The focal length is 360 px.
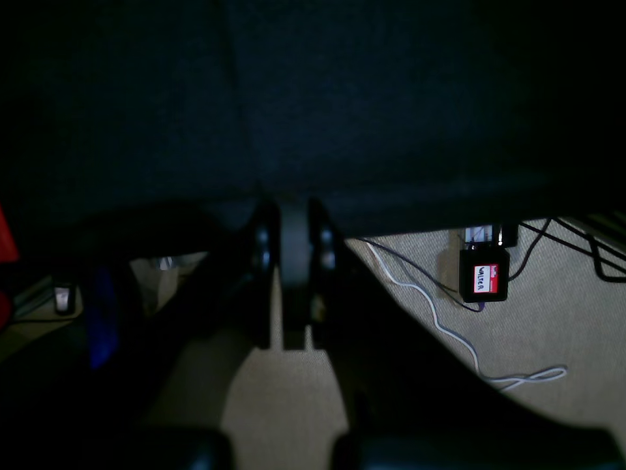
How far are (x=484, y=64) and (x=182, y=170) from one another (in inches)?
5.16

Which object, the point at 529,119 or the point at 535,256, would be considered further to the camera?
the point at 535,256

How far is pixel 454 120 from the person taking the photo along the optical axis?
0.476 ft

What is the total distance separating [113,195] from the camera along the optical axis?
168 mm

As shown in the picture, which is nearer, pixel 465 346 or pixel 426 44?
pixel 426 44

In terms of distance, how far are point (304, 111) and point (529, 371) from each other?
117.1cm

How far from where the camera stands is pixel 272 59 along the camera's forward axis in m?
0.141

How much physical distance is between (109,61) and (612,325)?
48.96 inches

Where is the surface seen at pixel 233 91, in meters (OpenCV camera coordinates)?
(-0.034, -0.060, 0.147)

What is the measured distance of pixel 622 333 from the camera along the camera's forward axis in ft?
3.229

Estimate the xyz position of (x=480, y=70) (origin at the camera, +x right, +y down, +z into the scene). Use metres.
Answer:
(0.062, -0.062, 0.138)

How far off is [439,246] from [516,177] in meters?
0.813

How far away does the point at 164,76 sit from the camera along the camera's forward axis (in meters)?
0.146

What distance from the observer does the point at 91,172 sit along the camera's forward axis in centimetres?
16.5

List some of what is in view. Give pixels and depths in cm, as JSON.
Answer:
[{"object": "red label", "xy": [484, 277], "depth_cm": 85.4}]

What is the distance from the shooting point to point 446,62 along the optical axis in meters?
0.138

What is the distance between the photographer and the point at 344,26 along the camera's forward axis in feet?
0.445
